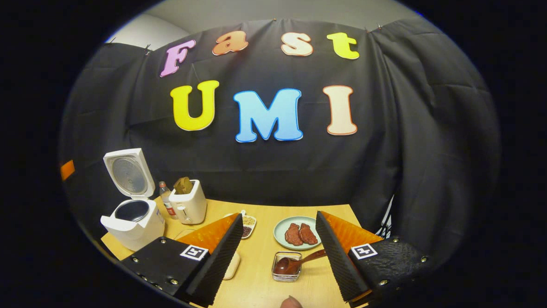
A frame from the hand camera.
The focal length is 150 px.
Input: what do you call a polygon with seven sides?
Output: a heptagon
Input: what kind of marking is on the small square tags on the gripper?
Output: they have a black and white blocky pattern, like a fiducial marker.
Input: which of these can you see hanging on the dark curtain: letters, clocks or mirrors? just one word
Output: letters
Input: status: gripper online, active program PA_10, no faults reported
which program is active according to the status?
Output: the active program is PA_10.
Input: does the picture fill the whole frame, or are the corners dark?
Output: the corners are dark, since the wide lens leaves a rounded image with black around it.
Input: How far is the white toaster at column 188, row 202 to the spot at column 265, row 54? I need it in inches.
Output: about 36.3 in
